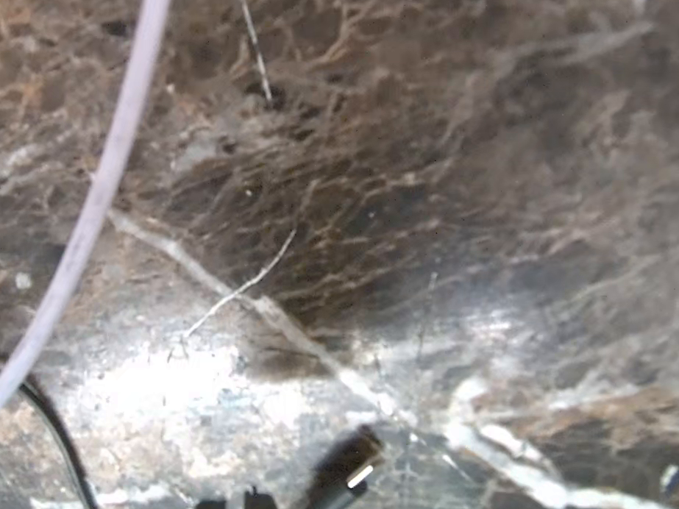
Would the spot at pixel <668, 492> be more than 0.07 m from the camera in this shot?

Yes

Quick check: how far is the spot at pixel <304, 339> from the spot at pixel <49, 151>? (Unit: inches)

2.7

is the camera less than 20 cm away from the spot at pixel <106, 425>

Yes

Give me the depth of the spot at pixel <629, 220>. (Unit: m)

0.109

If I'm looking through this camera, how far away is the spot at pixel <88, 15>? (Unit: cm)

8.7

